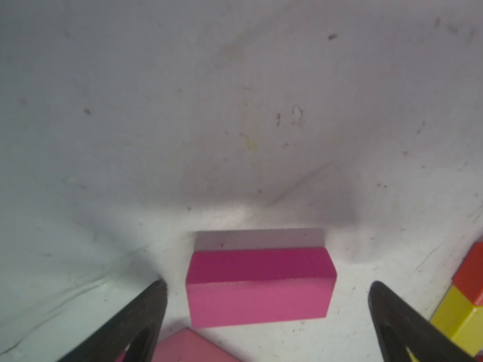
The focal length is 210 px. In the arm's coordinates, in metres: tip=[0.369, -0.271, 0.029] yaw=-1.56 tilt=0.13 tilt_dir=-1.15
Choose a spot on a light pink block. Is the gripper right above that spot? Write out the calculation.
Light pink block: pixel (249, 286)
Where the gripper would land: (269, 292)
Offset right in the image ≈ -0.010 m
Offset up in the image ≈ 0.015 m
Image right, in the arm's axes = (cos(yaw), sin(yaw)) = (cos(-1.56), sin(-1.56)) = (0.011, -1.000)
Image up, in the arm's axes = (-sin(yaw), cos(yaw)) = (1.000, 0.011)
Move = offset right · image right + offset up · image up = -0.010 · (0.011, -1.000) + 0.015 · (1.000, 0.011) = (0.015, 0.010) m
New position = tip + move = (0.369, -0.271) + (0.015, 0.010) = (0.384, -0.261) m
Distance to move = √(0.015² + 0.010²) = 0.018 m
Lined up (within 0.02 m)? 0.018 < 0.02, so yes
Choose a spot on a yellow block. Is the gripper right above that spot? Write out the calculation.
Yellow block: pixel (468, 323)
Where the gripper would land: (269, 292)
Offset right in the image ≈ 0.112 m
Offset up in the image ≈ -0.032 m
Image right, in the arm's axes = (cos(yaw), sin(yaw)) = (cos(-1.56), sin(-1.56)) = (0.011, -1.000)
Image up, in the arm's axes = (-sin(yaw), cos(yaw)) = (1.000, 0.011)
Move = offset right · image right + offset up · image up = 0.112 · (0.011, -1.000) + (-0.032) · (1.000, 0.011) = (-0.031, -0.112) m
New position = tip + move = (0.369, -0.271) + (-0.031, -0.112) = (0.338, -0.383) m
Distance to move = √((-0.031)² + (-0.112)²) = 0.116 m
Lined up (within 0.02 m)? 0.116 ≥ 0.02, so no
